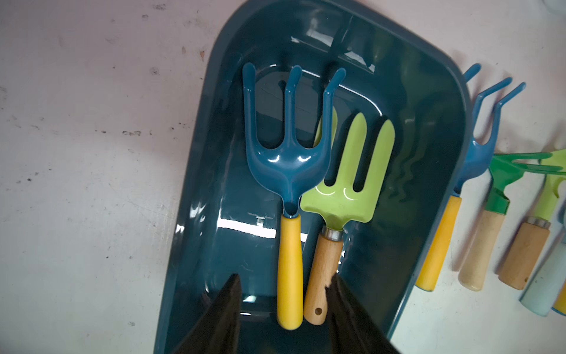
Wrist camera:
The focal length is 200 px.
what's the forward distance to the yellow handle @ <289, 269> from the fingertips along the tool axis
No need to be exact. 6 centimetres
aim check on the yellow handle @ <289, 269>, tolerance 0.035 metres no
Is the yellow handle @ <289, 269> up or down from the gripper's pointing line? down
